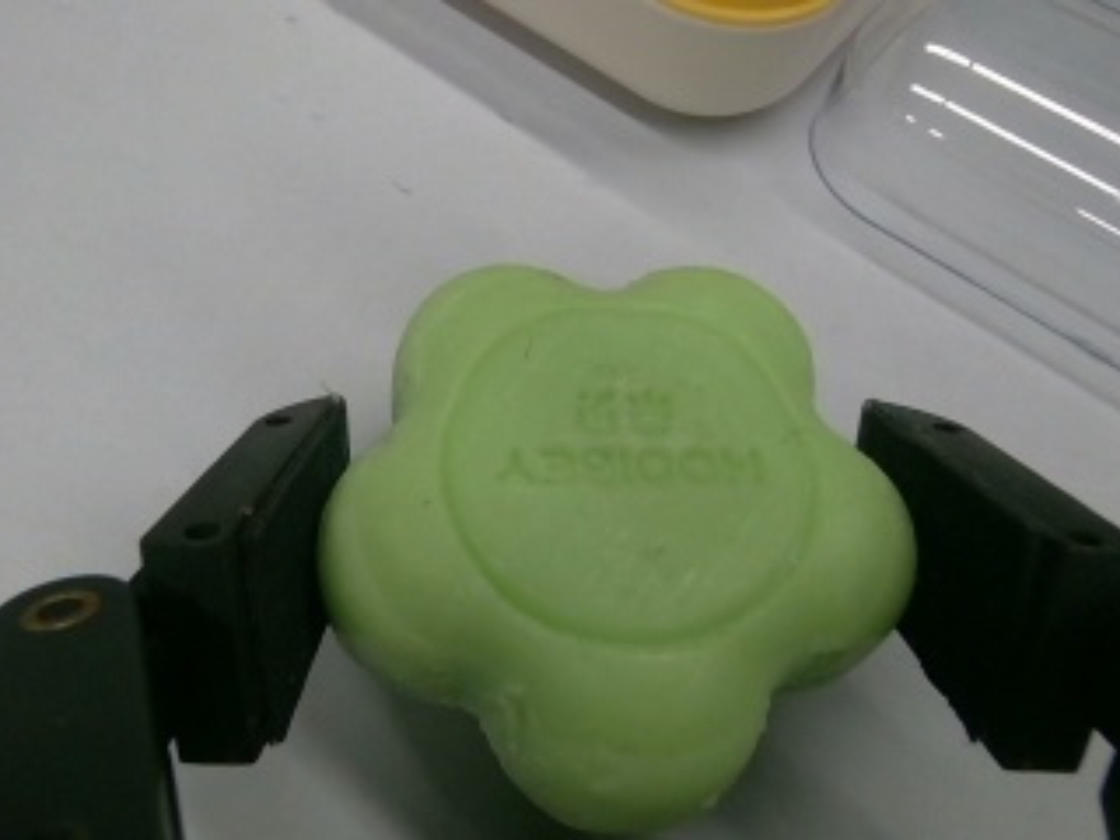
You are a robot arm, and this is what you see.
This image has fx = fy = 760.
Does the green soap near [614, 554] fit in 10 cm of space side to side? yes
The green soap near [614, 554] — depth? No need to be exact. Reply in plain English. The depth of the green soap near [614, 554] is 0.07 m.
